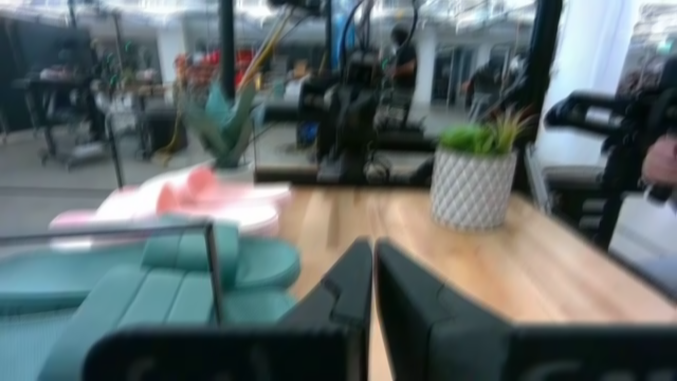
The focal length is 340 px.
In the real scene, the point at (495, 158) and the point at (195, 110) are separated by 59.2 cm, point to point.
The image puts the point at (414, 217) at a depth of 74.7 cm.
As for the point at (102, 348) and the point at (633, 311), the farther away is the point at (633, 311).
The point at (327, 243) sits 63.1 cm from the camera.
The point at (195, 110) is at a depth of 65.7 cm.
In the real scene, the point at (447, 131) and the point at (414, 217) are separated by 19.8 cm, point to point.
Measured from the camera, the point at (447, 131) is 73.6 cm away.
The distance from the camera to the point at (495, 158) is 67.3 cm.
